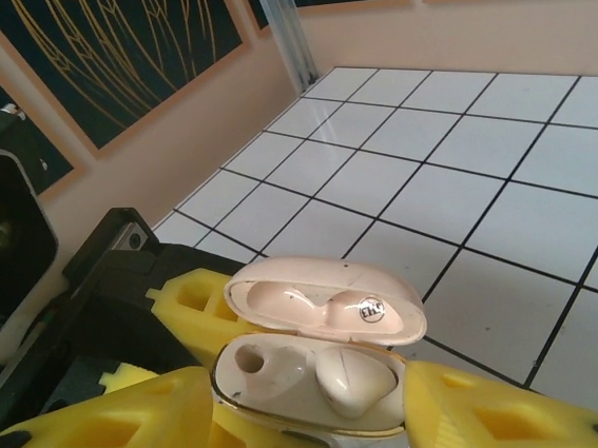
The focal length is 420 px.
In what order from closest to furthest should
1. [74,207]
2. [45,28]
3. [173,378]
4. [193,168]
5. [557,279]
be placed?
1. [173,378]
2. [557,279]
3. [45,28]
4. [74,207]
5. [193,168]

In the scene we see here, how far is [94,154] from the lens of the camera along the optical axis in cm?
60.4

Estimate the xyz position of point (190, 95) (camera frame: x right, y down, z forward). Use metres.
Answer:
(-0.178, -0.210, 0.683)

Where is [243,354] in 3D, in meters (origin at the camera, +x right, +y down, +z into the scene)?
(-0.015, 0.035, 0.112)

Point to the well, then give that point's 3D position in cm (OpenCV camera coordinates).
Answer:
(263, 368), at (-0.9, 3.8, 10.8)

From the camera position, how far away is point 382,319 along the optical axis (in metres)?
0.108

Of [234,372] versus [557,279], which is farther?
[557,279]

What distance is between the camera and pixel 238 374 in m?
0.107

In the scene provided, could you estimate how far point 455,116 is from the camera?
1.781 ft

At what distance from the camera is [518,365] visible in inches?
11.94

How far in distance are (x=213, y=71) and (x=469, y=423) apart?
0.721m

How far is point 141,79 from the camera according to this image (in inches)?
24.59

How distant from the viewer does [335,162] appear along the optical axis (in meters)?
0.564

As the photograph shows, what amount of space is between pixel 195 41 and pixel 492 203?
1.687 feet

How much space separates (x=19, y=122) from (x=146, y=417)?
81 mm

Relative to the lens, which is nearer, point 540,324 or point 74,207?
point 540,324

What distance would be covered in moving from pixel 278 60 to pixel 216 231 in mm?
400

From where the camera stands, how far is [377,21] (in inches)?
25.72
